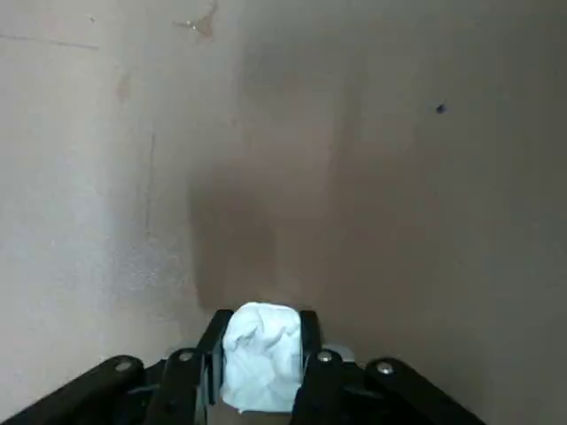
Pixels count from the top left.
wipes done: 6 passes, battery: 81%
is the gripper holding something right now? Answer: Yes, there's an item held between its jaws.
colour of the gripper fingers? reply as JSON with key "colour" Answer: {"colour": "black"}
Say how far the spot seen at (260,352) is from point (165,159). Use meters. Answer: 0.087 m
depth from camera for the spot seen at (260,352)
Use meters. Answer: 0.138 m
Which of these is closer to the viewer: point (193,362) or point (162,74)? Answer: Point (193,362)
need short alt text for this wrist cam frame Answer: Gripper holding a crumpled white item above a stained surface
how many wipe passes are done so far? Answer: 6 passes
